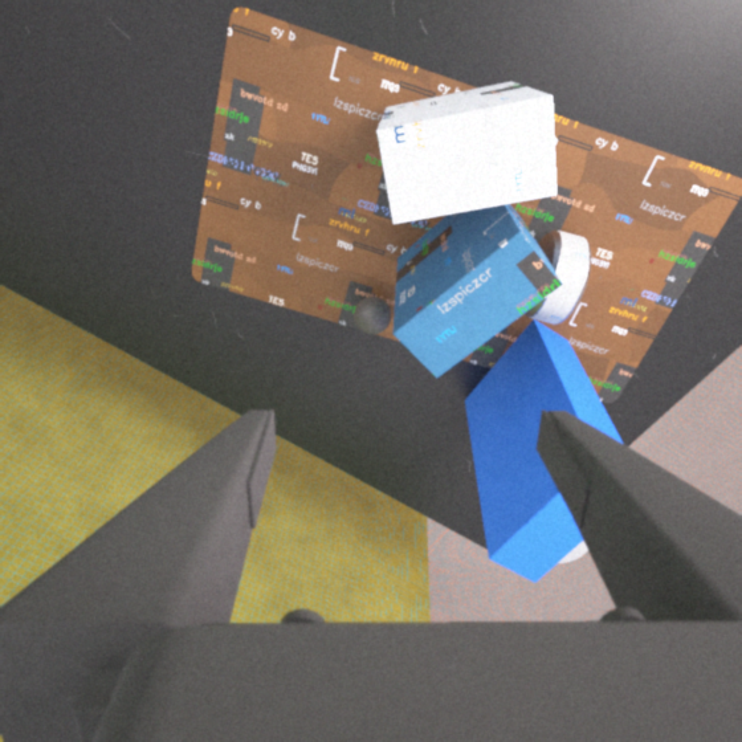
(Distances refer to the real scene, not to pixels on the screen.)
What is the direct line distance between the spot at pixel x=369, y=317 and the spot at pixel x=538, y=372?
about 176 millimeters
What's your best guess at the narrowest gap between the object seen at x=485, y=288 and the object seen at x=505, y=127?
about 17 millimeters
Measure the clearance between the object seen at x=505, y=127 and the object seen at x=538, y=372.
about 171 millimeters
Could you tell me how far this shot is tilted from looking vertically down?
about 29°
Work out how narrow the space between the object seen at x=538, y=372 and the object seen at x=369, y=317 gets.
about 130 millimeters
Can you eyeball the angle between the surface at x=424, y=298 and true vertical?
about 1°
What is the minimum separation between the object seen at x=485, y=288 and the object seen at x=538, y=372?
about 96 millimeters
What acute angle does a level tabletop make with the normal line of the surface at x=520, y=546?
about 90°
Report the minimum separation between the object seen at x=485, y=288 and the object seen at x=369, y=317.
about 37 millimeters
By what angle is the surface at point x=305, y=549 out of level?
about 90°
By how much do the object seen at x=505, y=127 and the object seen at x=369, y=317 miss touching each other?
about 120 millimeters
